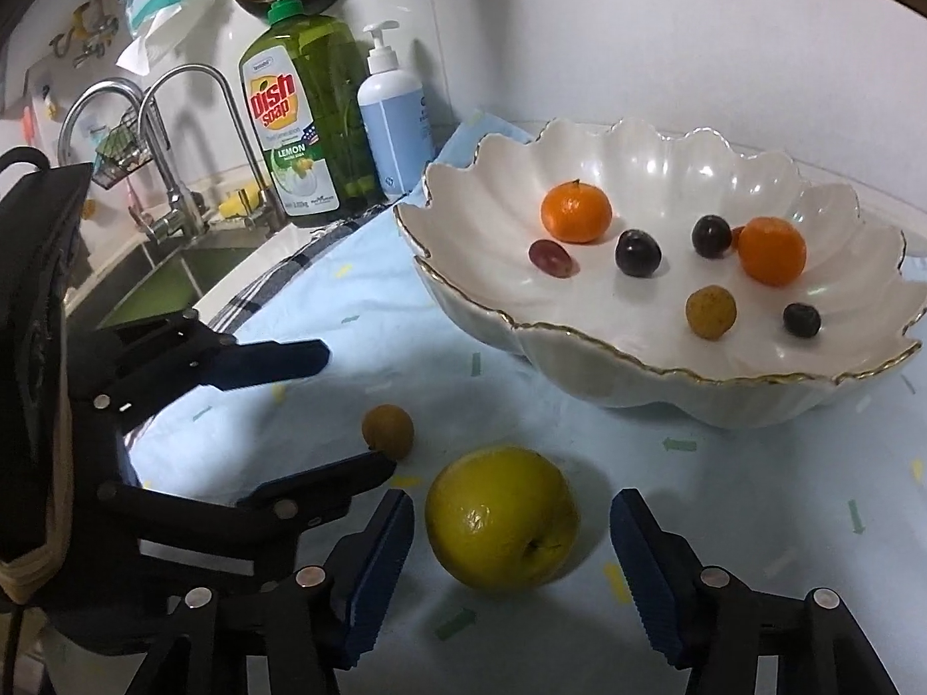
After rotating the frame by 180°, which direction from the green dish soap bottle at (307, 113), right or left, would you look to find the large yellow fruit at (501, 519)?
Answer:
left
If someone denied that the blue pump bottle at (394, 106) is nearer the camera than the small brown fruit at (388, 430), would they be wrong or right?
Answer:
right
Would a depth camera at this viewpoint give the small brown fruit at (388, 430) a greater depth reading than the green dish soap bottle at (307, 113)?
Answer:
no
